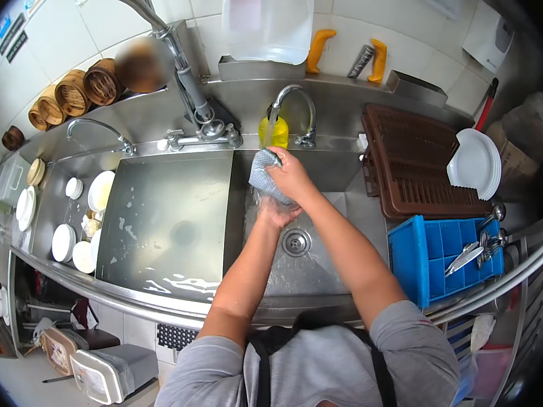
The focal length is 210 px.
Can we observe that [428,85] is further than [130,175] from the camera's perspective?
No

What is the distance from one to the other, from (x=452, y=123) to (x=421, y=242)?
442 mm

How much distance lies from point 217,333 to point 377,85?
668 millimetres

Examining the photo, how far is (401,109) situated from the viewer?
45.3 cm

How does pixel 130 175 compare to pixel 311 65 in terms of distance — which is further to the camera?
pixel 130 175

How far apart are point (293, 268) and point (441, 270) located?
21.04 inches

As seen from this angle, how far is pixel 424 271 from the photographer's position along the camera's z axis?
0.32 metres

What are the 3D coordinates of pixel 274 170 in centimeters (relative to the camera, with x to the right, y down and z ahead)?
(0.6, -5.7, 35.8)

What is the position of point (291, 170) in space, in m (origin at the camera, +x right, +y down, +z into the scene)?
(0.033, -0.056, 0.348)

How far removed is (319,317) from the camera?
0.27 m

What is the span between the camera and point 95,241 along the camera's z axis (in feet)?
1.99

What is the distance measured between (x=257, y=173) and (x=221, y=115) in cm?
25.7

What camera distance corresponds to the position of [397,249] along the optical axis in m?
0.45

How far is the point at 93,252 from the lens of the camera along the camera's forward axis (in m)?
0.60

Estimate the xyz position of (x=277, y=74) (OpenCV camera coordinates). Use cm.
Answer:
(1.6, -30.3, 42.1)

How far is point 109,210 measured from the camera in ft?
1.83

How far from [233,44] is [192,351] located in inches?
20.43

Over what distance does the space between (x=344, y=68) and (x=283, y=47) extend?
0.653ft

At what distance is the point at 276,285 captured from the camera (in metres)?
0.75

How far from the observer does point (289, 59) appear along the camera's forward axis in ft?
1.12
